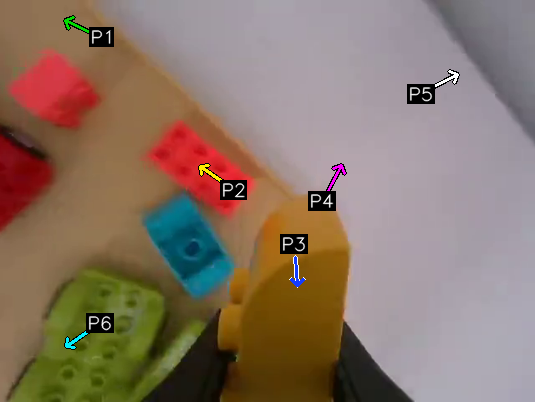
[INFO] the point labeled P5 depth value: 27.2 cm
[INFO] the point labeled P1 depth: 19.9 cm
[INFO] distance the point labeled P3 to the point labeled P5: 28.9 cm
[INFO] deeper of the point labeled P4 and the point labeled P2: The point labeled P4
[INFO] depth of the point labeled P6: 18.0 cm
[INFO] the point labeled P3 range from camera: 5.9 cm
